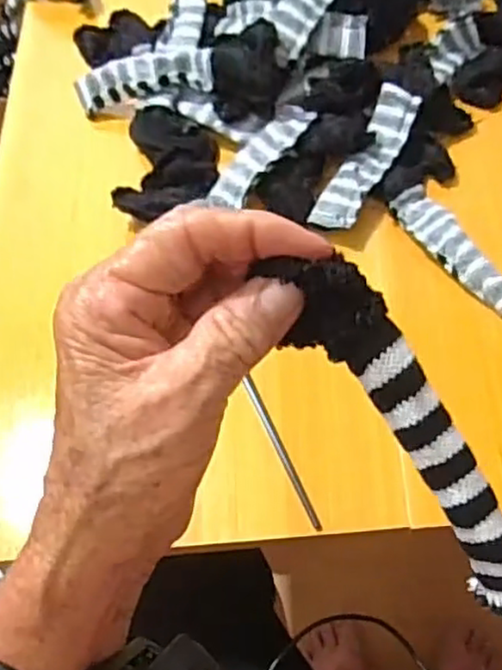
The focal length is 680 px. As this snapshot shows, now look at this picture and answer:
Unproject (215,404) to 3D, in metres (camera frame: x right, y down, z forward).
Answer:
(-0.010, 0.023, 0.221)

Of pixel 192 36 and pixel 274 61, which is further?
pixel 192 36

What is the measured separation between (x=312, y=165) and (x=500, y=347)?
0.674 feet

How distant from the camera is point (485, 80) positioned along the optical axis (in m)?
0.61

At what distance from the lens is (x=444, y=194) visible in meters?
0.55

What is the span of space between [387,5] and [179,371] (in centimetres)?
52.2

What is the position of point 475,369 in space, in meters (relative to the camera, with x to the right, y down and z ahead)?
(0.155, 0.024, 0.457)

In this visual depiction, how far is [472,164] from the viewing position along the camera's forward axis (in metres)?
0.56

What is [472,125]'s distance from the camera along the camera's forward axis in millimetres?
588

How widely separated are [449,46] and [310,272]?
1.550ft

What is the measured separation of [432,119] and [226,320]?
1.394 feet

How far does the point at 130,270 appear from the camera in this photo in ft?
0.75

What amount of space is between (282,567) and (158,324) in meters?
0.72

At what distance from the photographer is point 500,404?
0.44 meters

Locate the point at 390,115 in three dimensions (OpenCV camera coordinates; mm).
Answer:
(112, -164, 561)

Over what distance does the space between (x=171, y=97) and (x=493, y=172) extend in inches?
10.50

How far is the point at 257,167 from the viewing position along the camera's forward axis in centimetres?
55.3

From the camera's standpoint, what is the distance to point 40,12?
0.73 meters

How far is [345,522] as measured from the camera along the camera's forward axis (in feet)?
1.32
